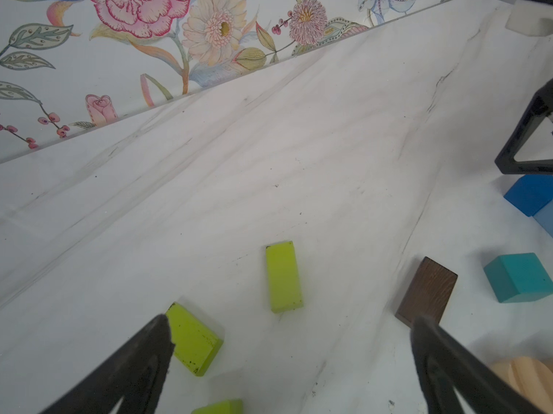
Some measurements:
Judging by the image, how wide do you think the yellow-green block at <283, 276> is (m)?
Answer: 0.029m.
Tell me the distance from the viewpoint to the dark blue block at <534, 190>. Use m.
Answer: 0.244m.
